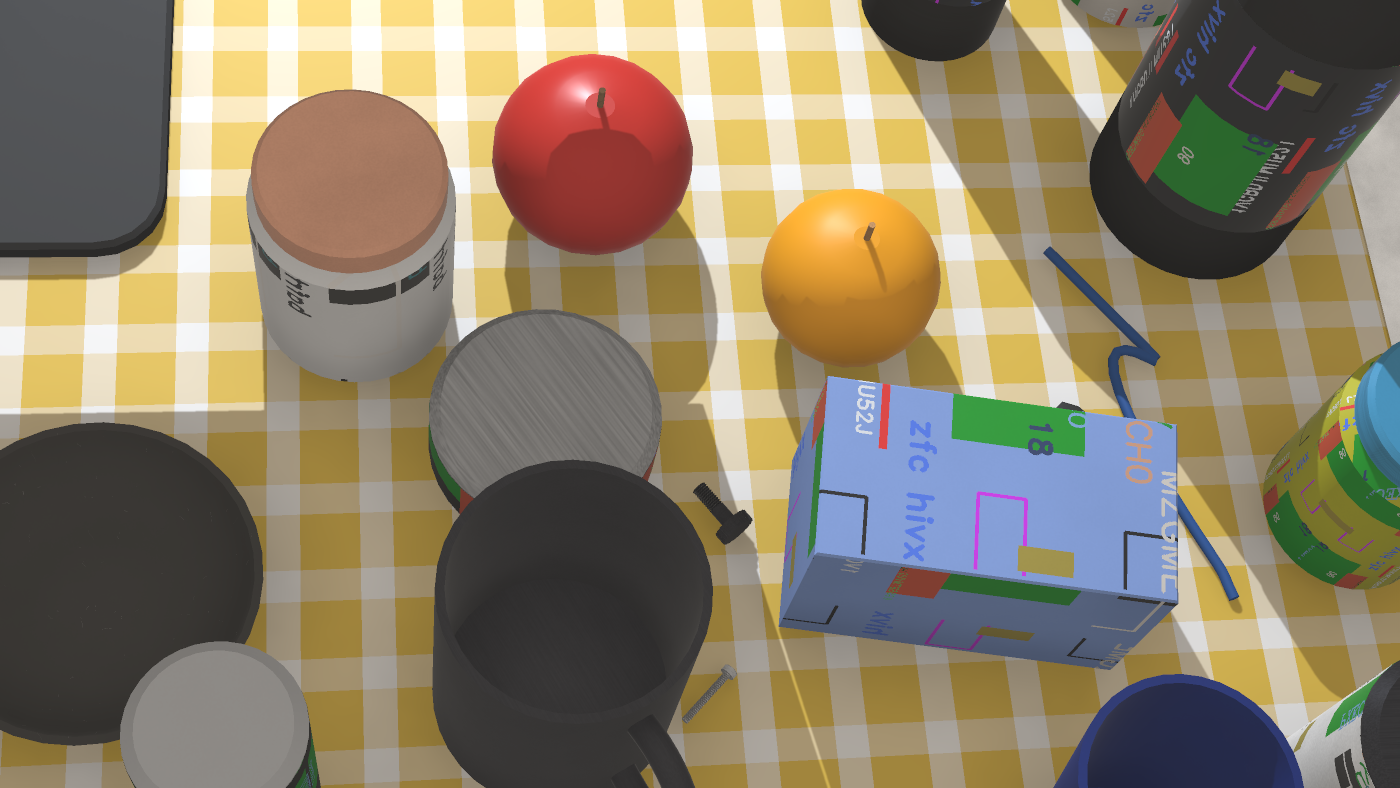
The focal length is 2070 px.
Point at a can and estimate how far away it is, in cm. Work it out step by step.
Location: (539, 402)
Edge pixels: (429, 423), (655, 383)
Size in the image = sqrt((655 - 429)**2 + (423 - 383)**2) = 230 px
Real size ~ 8.4 cm
Distance = focal length * real size / size in the image = 2070 * 8.4 / 230 = 75.6 cm
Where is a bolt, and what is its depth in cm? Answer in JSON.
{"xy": [710, 692], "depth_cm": 74.5}
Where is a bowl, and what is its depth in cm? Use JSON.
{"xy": [112, 572], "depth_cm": 73.6}
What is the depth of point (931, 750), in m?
0.75
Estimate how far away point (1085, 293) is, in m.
0.84
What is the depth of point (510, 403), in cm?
74.9
